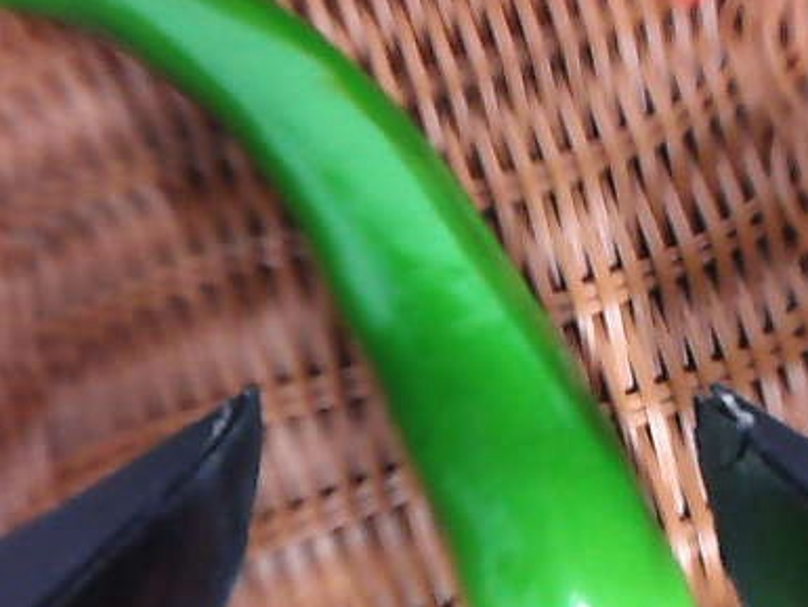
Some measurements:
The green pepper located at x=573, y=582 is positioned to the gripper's right.
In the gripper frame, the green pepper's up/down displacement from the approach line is 19 millimetres down.
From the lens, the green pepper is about 130 millimetres away.
